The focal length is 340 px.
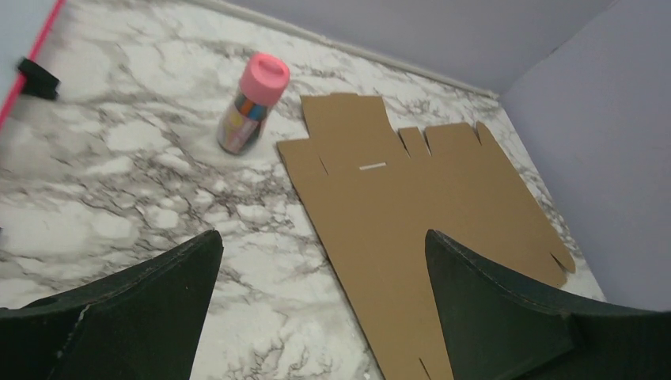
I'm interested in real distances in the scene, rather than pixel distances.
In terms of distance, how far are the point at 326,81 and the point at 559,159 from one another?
2.010 ft

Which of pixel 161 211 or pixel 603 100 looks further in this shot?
pixel 603 100

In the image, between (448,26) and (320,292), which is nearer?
(320,292)

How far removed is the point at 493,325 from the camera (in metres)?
0.09

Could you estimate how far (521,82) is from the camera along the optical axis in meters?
0.91

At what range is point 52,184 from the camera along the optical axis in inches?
11.77

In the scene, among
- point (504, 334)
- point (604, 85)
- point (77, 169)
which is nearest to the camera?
point (504, 334)

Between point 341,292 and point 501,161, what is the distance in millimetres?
532

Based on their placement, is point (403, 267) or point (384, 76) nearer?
point (403, 267)

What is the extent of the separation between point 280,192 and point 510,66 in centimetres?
73.4

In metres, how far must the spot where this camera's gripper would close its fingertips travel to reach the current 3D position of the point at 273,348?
0.23

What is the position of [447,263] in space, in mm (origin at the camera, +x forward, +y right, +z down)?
(120, 38, 24)

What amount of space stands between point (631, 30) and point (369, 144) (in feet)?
2.09

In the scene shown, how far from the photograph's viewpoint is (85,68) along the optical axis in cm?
36.7

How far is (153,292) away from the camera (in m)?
0.09

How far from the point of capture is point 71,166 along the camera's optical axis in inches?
12.33

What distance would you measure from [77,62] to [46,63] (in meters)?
0.03

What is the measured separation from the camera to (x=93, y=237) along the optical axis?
0.970ft

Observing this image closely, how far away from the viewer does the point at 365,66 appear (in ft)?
2.16

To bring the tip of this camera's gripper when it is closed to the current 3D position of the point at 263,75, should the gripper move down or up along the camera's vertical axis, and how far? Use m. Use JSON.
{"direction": "up", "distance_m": 0.130}

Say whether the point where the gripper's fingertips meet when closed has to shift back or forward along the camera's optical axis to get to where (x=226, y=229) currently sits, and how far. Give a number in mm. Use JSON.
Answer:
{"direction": "forward", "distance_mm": 212}

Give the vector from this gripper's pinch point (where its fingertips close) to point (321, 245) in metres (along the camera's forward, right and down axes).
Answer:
(0.262, -0.013, 0.043)

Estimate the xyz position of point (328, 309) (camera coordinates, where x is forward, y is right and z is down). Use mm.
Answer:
(375, -11, 126)

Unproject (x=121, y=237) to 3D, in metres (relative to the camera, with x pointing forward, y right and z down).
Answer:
(0.306, -0.196, 0.040)

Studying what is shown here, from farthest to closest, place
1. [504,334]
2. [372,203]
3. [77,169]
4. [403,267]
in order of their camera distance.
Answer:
[372,203] → [403,267] → [77,169] → [504,334]

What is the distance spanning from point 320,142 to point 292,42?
20.8 centimetres

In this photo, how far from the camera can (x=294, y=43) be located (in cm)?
57.8
